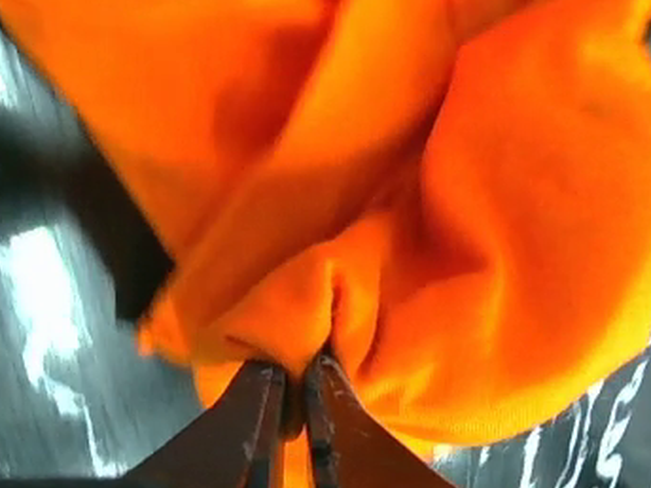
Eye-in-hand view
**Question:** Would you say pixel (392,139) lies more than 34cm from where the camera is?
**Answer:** no

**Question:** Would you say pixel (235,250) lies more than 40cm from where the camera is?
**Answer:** no

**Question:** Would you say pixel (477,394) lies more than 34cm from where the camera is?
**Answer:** no

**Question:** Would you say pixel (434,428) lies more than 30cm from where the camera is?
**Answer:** no

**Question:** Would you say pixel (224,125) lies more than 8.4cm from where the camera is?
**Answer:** yes

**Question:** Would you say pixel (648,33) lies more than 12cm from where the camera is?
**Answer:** yes

